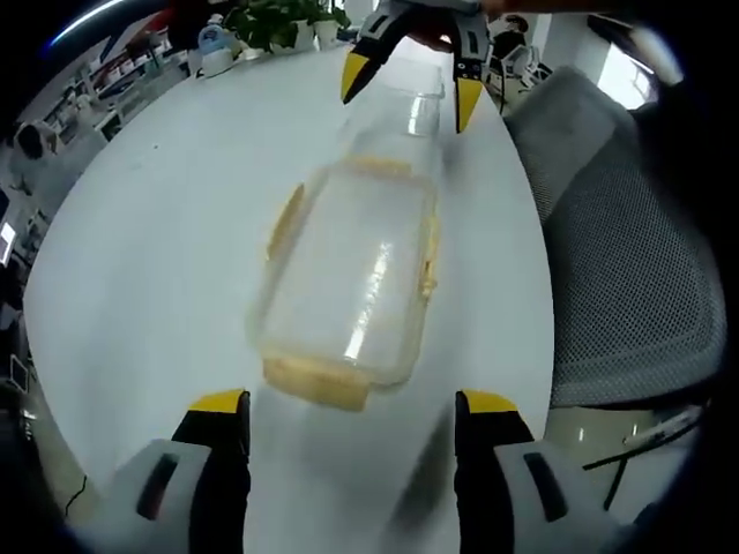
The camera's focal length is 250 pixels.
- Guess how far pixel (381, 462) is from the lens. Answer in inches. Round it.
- It's roughly 4 inches from the lens.
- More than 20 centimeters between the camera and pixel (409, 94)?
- Yep.
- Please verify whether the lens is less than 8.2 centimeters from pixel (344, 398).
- Nope.
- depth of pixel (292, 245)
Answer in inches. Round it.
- About 7 inches.
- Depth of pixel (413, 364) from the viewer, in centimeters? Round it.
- I'd estimate 14 centimeters.
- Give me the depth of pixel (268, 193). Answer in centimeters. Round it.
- That's 20 centimeters.
